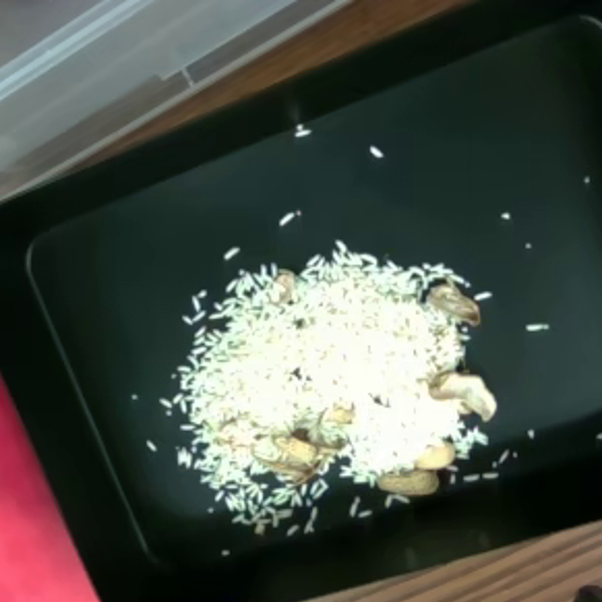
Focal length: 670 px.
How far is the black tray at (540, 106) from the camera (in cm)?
26.2
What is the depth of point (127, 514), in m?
0.310
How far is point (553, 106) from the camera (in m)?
0.252
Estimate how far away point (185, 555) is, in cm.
31.2
